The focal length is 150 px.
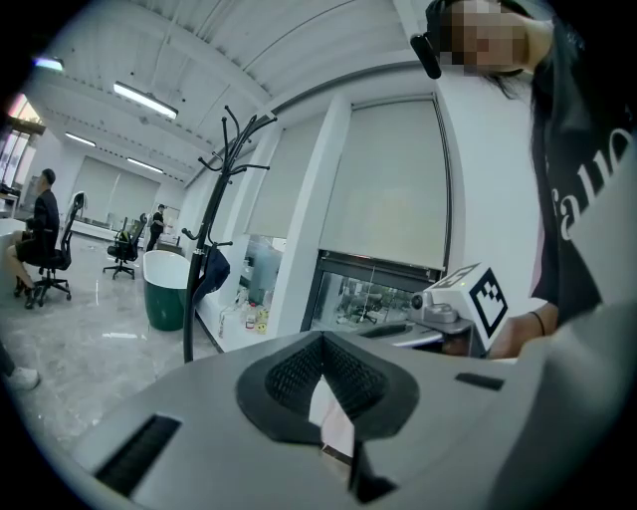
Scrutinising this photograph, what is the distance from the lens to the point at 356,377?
0.07 m

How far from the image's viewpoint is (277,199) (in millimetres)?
1281

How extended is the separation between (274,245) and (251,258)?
1.432 feet

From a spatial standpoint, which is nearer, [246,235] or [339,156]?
[339,156]

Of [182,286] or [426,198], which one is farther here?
[182,286]

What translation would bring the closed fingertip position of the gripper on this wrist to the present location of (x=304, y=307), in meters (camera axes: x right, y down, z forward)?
(-0.116, 0.306, 0.891)

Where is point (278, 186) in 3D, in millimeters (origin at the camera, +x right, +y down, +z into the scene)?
(-391, -647, 1317)

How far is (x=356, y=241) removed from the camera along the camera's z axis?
887 millimetres

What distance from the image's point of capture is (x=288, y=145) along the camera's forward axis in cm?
141.2

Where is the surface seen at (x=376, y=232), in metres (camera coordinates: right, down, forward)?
(0.330, -0.132, 0.834)

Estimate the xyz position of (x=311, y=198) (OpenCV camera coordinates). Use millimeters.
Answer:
(-52, -343, 874)

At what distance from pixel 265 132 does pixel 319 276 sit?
1.87 meters

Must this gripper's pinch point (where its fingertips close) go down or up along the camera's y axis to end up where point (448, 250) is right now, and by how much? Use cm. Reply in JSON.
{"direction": "up", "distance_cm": 7.8}

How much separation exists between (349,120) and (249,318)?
1912 millimetres

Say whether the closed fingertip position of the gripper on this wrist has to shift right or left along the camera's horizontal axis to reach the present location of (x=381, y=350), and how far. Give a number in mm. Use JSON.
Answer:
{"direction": "right", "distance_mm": 28}

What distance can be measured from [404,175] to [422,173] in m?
0.11

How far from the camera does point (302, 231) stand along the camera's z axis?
86.5 cm

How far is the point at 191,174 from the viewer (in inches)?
129.98

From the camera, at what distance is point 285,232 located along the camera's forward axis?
113.3 cm

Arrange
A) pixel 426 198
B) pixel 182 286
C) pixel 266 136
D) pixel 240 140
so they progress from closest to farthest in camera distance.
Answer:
1. pixel 240 140
2. pixel 426 198
3. pixel 182 286
4. pixel 266 136

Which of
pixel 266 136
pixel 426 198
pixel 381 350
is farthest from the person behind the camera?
pixel 266 136

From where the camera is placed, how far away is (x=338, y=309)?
3.570 ft

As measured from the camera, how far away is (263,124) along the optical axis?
59.7 centimetres

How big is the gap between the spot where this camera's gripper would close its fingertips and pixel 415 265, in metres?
0.77

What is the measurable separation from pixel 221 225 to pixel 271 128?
1.51m

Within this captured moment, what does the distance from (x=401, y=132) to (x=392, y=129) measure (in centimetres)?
8.1

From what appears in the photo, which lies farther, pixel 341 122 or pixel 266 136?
pixel 266 136
